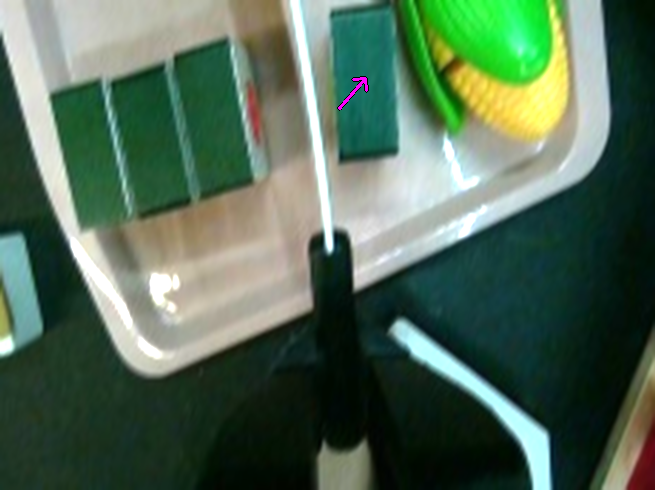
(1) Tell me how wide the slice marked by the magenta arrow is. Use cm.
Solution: 2.0
